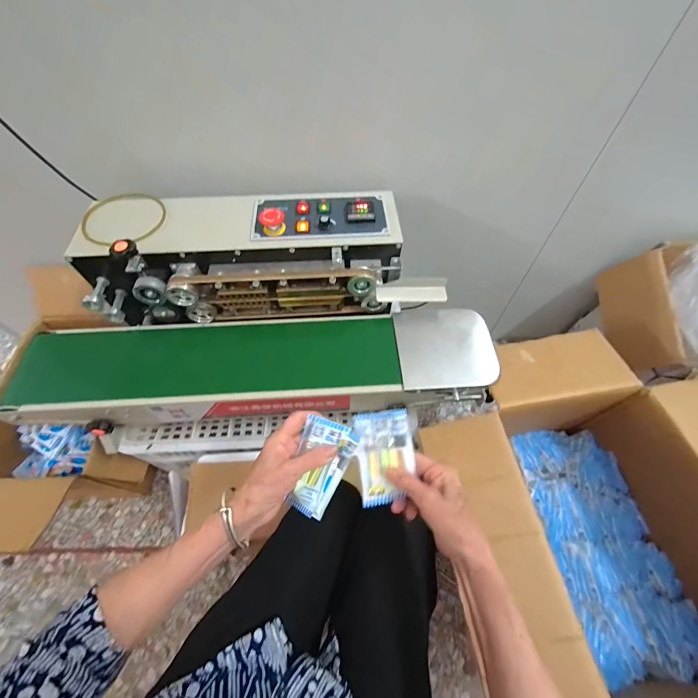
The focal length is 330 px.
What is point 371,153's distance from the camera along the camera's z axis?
0.681 meters

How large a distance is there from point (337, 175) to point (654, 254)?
689 millimetres

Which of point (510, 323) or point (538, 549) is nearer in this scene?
point (538, 549)

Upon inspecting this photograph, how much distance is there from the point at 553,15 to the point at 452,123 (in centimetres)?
20.6

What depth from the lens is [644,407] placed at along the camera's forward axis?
1.871ft

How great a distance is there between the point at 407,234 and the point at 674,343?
1.880 feet

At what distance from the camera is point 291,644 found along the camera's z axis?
0.402 m

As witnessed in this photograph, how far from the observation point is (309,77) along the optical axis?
554 millimetres

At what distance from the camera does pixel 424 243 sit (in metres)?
0.780

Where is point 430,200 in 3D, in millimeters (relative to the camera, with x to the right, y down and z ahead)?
(181, -331, 742)

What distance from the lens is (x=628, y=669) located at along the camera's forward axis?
501 millimetres

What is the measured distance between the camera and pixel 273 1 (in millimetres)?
473

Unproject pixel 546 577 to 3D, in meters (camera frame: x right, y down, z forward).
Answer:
(0.244, 0.283, 0.412)

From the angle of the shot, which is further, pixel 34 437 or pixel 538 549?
pixel 34 437

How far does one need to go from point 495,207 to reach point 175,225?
2.092 feet

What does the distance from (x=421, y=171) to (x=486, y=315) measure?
46.2cm

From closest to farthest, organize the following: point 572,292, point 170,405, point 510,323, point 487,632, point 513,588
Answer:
1. point 487,632
2. point 513,588
3. point 170,405
4. point 572,292
5. point 510,323

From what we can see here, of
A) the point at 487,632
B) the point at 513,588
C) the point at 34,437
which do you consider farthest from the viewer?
the point at 34,437

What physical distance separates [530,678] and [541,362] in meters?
0.419

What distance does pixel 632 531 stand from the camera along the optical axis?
0.579 meters

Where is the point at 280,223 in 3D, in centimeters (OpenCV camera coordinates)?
(-11.2, -20.7, 54.9)

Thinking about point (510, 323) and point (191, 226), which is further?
point (510, 323)

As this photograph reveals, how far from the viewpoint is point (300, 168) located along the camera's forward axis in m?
0.644
